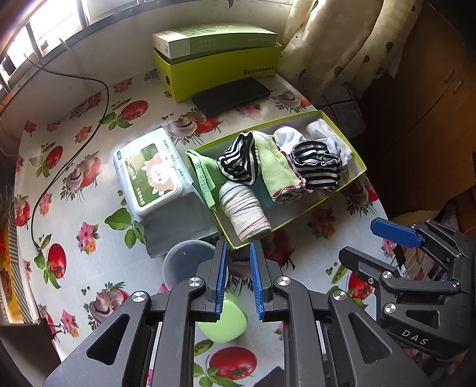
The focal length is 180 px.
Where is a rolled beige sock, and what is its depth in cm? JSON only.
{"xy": [244, 211], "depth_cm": 22.0}
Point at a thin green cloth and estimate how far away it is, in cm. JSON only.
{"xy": [205, 175], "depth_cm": 22.8}
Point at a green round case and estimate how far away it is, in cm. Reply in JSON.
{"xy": [226, 321], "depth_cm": 16.1}
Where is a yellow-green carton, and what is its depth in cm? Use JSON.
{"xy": [220, 71], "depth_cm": 31.9}
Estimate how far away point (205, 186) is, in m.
0.219
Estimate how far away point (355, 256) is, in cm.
11.4
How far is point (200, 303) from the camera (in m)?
0.071
